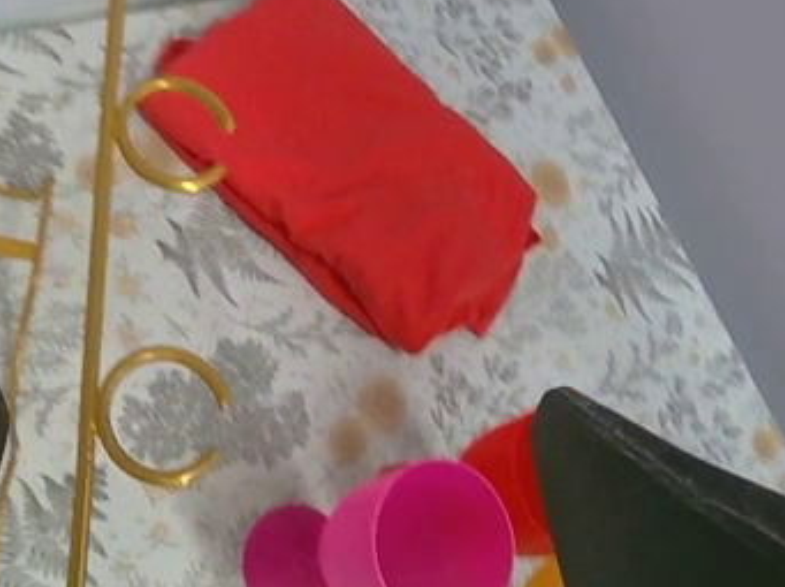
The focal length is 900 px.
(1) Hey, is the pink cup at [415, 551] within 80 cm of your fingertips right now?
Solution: Yes.
